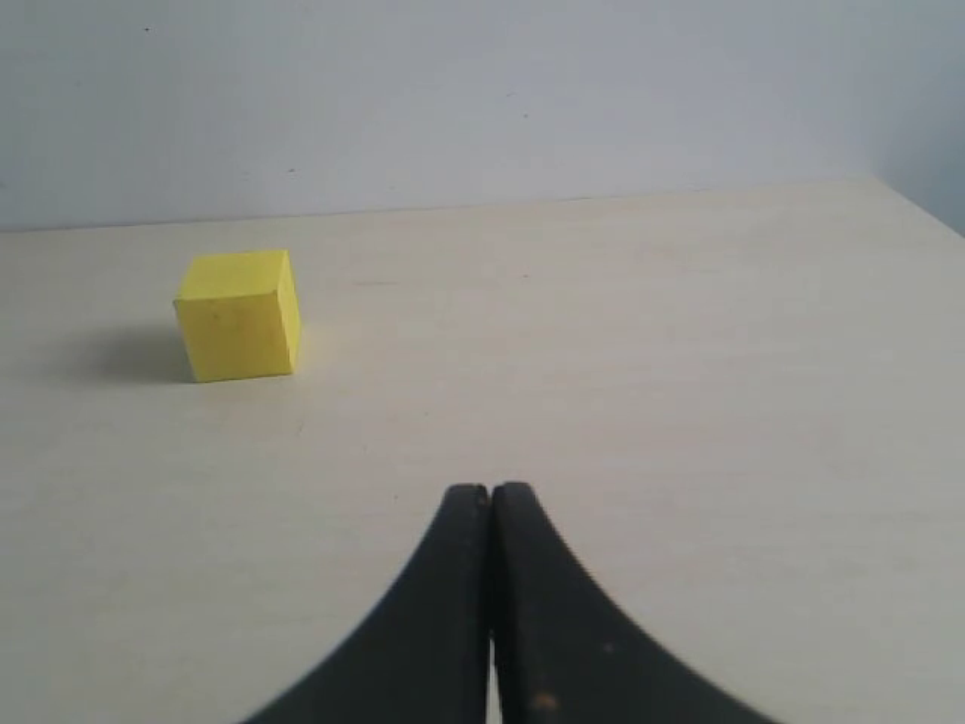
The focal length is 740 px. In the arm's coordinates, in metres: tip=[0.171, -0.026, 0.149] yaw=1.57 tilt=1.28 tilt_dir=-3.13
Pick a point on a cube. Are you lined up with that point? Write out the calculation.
Cube: at (240, 315)
Going straight down, the gripper lands: below the picture
Error right in the picture ≈ -0.137 m
Error up in the picture ≈ 0.266 m
Picture right, in the arm's axes = (cos(yaw), sin(yaw)) = (cos(1.57), sin(1.57)) = (0.001, 1.000)
Picture up, in the arm's axes = (-sin(yaw), cos(yaw)) = (-1.000, 0.001)
Move = error right * picture right + error up * picture up = -0.137 * (0.001, 1.000) + 0.266 * (-1.000, 0.001) = (-0.266, -0.137) m
Target = tip + move = (0.171, -0.026) + (-0.266, -0.137) = (-0.095, -0.163) m
Length of the move = sqrt((-0.266)^2 + (-0.137)^2) = 0.299 m
Lined up (within 0.02 m)? 0.299 >= 0.02, so no
